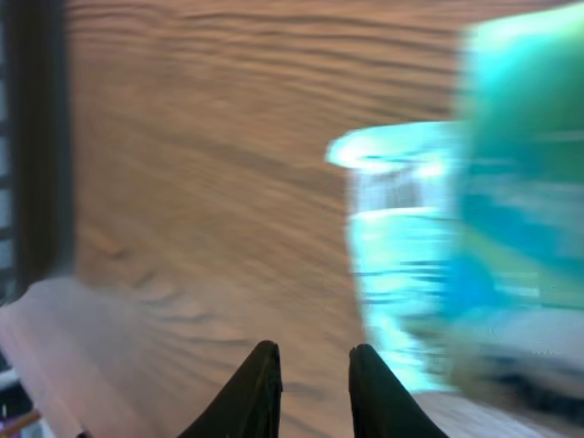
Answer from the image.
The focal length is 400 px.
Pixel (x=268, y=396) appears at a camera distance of 8 centimeters.
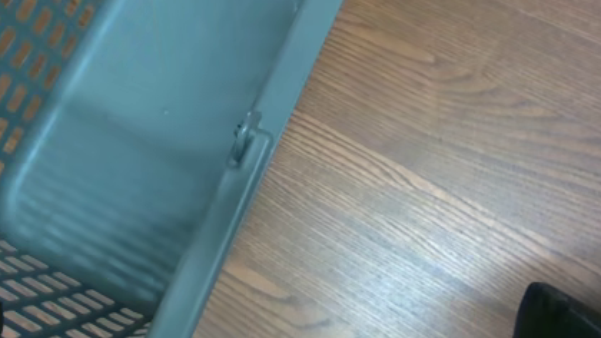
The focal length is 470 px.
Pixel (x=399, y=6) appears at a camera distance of 52 centimeters.
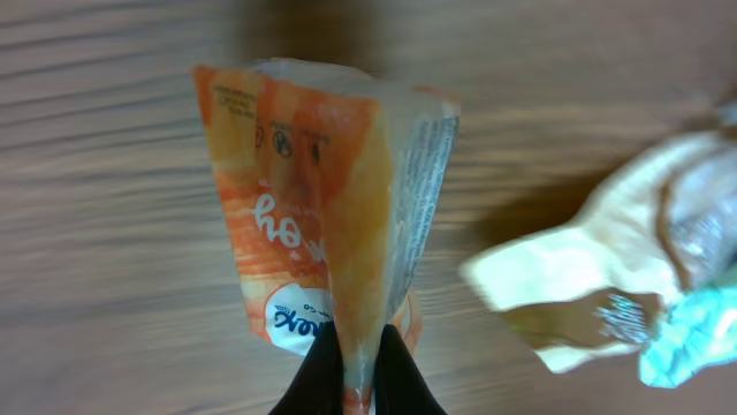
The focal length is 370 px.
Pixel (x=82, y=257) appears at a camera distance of 16 centimeters.
